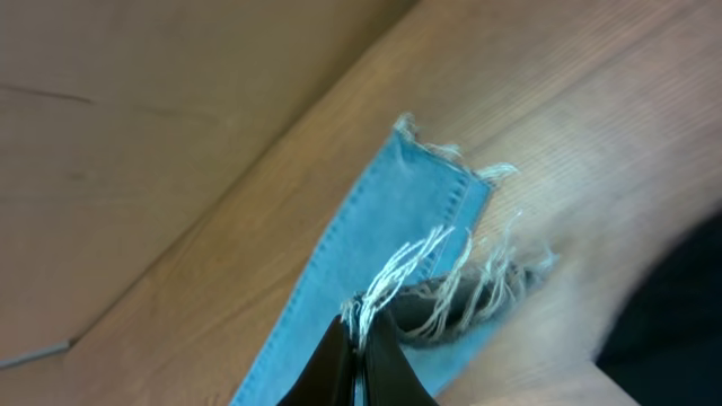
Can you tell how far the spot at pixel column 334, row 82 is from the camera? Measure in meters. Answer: 0.441m
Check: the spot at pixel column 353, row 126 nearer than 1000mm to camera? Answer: yep
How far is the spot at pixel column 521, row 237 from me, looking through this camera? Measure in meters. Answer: 0.320m
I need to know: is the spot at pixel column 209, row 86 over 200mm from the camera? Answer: yep
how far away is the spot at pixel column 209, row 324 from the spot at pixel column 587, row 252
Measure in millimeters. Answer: 523mm
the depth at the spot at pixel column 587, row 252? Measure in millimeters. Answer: 292mm
